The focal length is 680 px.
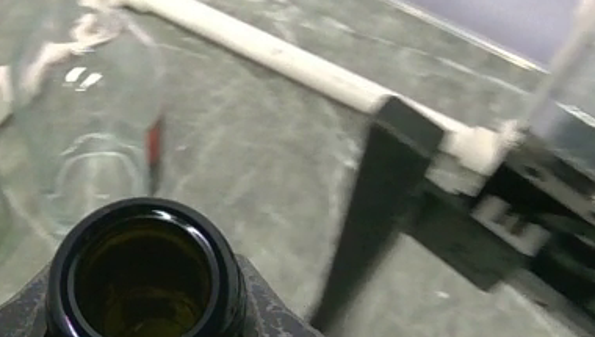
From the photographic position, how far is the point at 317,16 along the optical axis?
64.5cm

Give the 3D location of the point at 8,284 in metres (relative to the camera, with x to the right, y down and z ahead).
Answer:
(-0.195, 0.079, 0.432)

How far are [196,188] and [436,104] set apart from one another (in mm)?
225

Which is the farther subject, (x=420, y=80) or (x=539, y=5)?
(x=539, y=5)

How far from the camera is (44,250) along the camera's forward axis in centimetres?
45.3

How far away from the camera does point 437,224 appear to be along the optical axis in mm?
247

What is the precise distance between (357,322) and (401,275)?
51 millimetres

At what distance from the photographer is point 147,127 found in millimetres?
391

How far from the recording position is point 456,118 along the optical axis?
59.4cm

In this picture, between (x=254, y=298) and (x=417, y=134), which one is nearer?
(x=254, y=298)

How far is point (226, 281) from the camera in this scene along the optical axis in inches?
4.37

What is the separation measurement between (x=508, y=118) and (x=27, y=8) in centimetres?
43.3

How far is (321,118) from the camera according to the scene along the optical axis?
1.871 feet

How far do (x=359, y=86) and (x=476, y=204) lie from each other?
341mm

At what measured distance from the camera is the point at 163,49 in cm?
58.7

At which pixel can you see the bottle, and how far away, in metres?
(146, 284), 0.126 metres

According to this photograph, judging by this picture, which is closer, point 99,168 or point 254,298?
point 254,298

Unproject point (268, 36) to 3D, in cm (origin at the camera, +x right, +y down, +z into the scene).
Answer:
(-2.6, -11.1, 57.9)
